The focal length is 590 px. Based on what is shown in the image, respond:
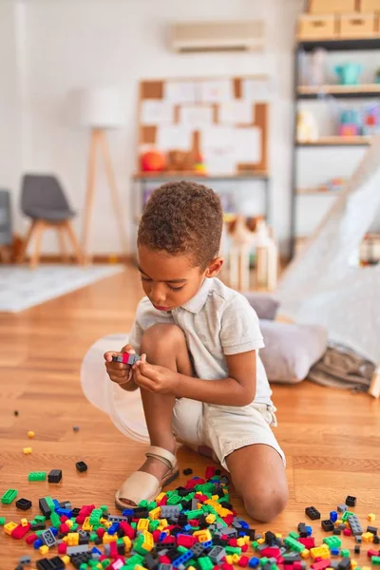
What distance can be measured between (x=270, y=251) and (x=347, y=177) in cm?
147

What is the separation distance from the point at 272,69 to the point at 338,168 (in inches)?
38.3

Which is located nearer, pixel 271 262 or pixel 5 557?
pixel 5 557

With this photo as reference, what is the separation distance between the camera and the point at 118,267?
15.7 ft

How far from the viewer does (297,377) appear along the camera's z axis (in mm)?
1664

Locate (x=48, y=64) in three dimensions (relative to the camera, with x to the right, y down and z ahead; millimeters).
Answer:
(-1213, -1899, 5047)

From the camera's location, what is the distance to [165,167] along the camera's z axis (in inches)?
191

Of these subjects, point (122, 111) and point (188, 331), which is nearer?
point (188, 331)

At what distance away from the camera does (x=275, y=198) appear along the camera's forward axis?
489 cm

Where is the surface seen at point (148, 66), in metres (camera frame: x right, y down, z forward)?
(-0.35, -1.83, 4.91)

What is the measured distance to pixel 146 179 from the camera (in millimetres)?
4918

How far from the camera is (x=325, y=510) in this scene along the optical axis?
97 centimetres

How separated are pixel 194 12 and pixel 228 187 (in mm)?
1440

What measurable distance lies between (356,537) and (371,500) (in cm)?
14

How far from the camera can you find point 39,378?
5.62 feet

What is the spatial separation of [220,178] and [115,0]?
5.61 feet

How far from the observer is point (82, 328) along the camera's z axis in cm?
241

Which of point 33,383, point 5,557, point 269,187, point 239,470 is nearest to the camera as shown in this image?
point 5,557

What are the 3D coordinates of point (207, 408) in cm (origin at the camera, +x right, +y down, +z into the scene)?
(3, 23, 110)

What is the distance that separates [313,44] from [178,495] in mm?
4186

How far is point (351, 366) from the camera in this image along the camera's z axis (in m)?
1.75

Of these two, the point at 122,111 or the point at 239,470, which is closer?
the point at 239,470

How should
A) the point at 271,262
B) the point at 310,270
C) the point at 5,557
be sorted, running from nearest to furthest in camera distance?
the point at 5,557 → the point at 310,270 → the point at 271,262
